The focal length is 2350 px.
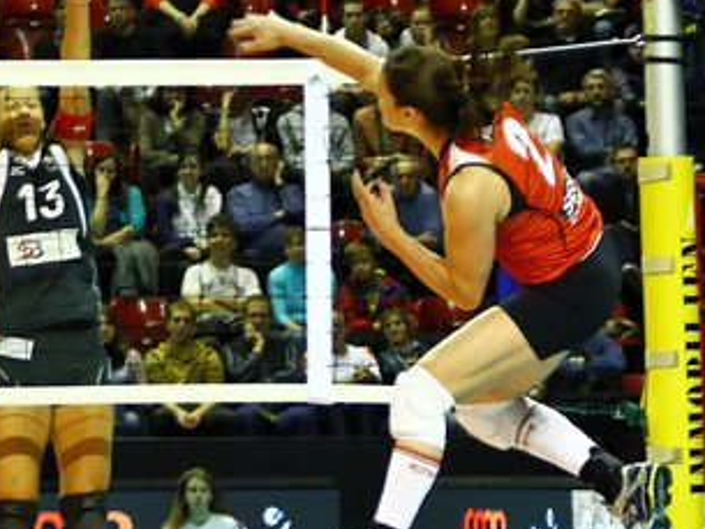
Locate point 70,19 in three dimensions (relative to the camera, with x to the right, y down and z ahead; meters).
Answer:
(-1.25, -1.09, 10.35)

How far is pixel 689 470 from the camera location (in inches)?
311

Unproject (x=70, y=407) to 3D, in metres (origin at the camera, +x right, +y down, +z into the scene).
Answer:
(-1.20, 0.61, 9.92)

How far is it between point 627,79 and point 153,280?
5011 millimetres

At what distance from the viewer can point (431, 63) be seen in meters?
7.86

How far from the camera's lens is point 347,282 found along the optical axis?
16401 mm

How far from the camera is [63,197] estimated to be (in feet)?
32.3

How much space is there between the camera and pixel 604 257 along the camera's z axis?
8106 mm

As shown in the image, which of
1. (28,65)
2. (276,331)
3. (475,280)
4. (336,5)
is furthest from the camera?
(336,5)

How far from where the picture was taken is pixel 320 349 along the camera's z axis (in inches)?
390

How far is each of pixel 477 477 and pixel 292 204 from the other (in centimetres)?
233

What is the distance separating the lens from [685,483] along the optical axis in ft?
25.9

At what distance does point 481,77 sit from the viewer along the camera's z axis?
808 cm

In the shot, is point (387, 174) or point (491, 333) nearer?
point (491, 333)

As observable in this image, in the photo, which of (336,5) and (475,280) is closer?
(475,280)

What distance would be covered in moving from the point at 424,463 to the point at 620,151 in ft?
32.1

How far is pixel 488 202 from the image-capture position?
7.69 meters

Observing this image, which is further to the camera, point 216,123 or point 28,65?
point 216,123

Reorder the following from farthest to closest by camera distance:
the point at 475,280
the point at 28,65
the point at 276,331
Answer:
the point at 276,331
the point at 28,65
the point at 475,280

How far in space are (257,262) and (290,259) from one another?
0.36 meters

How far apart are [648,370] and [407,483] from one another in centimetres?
90

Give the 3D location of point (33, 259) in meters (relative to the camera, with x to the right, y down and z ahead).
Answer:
(-1.35, -0.02, 9.86)

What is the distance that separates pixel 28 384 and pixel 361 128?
22.9ft
